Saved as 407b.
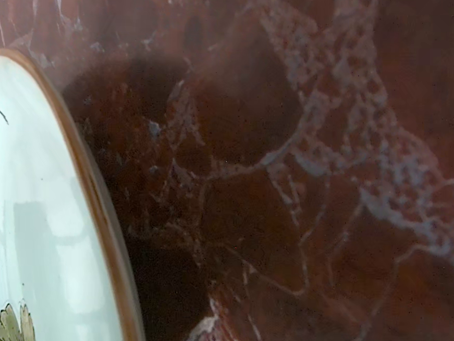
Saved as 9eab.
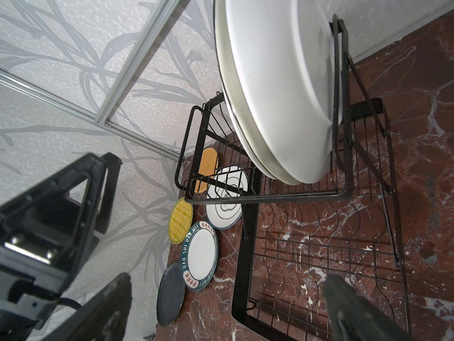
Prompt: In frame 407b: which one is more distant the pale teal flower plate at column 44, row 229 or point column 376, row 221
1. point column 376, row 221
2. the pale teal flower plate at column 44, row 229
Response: 2. the pale teal flower plate at column 44, row 229

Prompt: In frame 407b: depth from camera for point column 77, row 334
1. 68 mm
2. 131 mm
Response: 2. 131 mm

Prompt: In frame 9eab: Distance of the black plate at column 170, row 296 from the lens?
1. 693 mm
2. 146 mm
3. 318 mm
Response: 1. 693 mm

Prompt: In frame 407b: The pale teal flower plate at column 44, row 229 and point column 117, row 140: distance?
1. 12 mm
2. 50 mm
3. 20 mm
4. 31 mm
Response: 2. 50 mm

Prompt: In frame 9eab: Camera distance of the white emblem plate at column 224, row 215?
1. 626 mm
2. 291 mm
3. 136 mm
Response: 1. 626 mm

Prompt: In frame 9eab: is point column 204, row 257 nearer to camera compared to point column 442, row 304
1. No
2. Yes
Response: 1. No

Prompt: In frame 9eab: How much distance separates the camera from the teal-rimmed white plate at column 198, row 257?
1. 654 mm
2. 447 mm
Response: 1. 654 mm

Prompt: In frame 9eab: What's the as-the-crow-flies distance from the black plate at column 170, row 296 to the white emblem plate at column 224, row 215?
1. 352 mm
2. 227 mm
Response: 1. 352 mm

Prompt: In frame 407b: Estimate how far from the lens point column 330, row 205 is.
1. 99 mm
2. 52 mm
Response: 1. 99 mm

